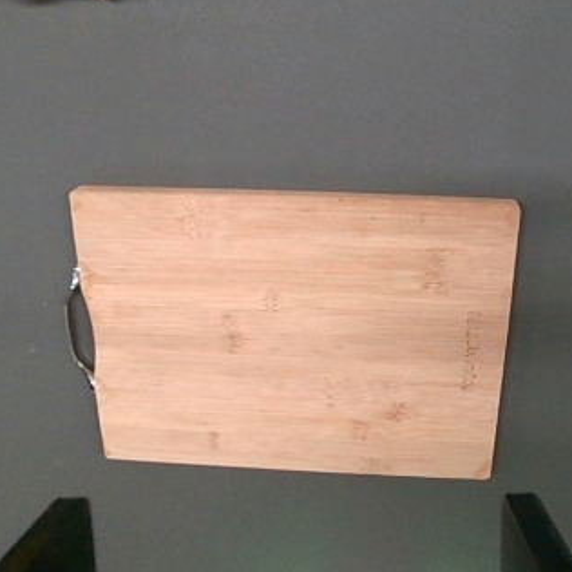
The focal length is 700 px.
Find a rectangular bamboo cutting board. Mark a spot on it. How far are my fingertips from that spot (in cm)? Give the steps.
Where the fingertips would meet: pixel (299, 540), depth ≈ 16.4 cm
Rectangular bamboo cutting board: pixel (294, 332), depth ≈ 54.8 cm
Forward = object depth - fingertip depth = 54.8 - 16.4 = 38.4 cm
Right of the fingertips ≈ -2.8 cm
Down from the fingertips ≈ -1.8 cm
Distance = sqrt(forward^2 + right^2 + down^2) = sqrt(38.4^2 + (-2.8)^2 + (-1.8)^2) = 38.5 cm
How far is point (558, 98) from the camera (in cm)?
48.3
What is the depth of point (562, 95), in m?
0.48
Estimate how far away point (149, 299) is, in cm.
54.7
